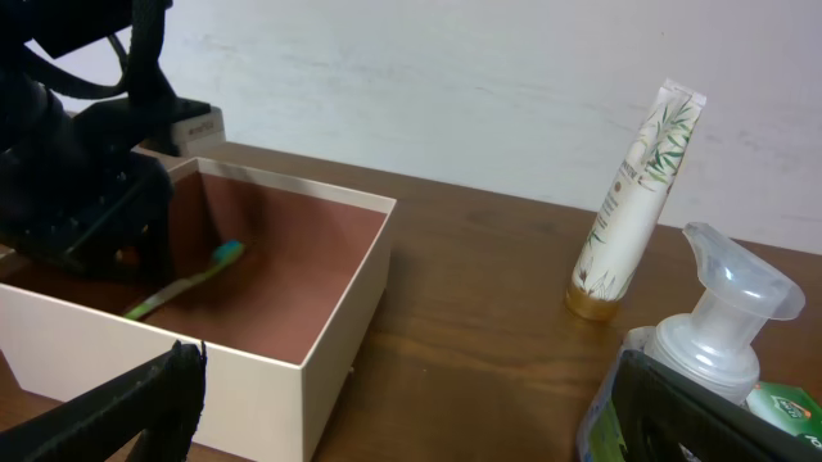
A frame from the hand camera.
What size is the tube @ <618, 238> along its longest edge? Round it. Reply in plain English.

Probably 20 cm.

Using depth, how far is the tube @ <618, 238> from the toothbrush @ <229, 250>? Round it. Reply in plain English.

It's about 35 cm.

